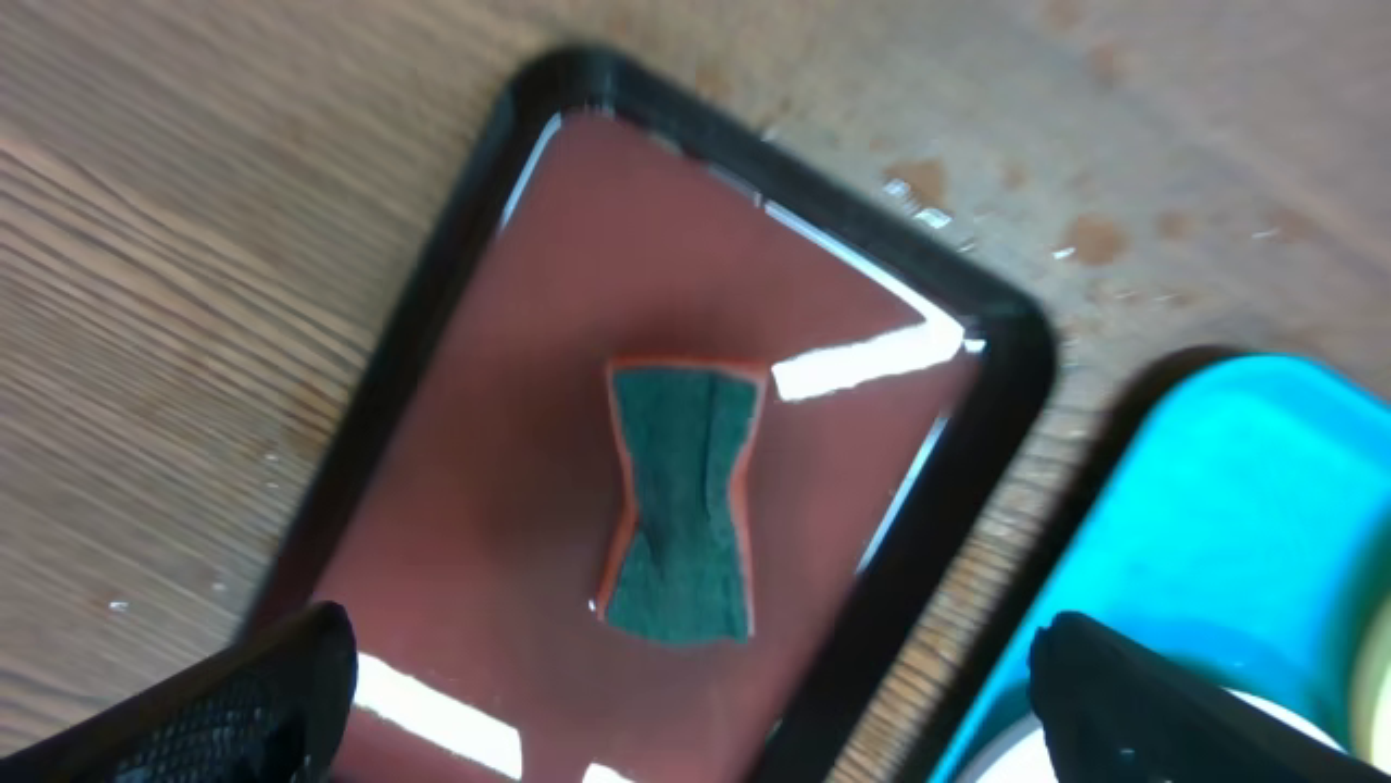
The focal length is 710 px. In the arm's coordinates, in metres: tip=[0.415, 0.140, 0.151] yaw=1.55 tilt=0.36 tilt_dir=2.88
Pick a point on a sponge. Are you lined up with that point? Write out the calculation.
Sponge: at (685, 505)
Going straight down, the gripper lands at: (659, 456)
Gap right in the picture ≈ 0.009 m
Gap up in the picture ≈ -0.016 m
Picture right, in the arm's axes = (cos(yaw), sin(yaw)) = (cos(1.55), sin(1.55)) = (0.021, 1.000)
Picture up, in the arm's axes = (-sin(yaw), cos(yaw)) = (-1.000, 0.021)
Move = gap right × picture right + gap up × picture up = 0.009 × (0.021, 1.000) + (-0.016) × (-1.000, 0.021) = (0.016, 0.009) m
Target = tip + move = (0.415, 0.140) + (0.016, 0.009) = (0.431, 0.149) m
Distance to move = √(0.016² + 0.009²) = 0.018 m
Lined up (within 0.02 m)? 0.018 < 0.02, so yes
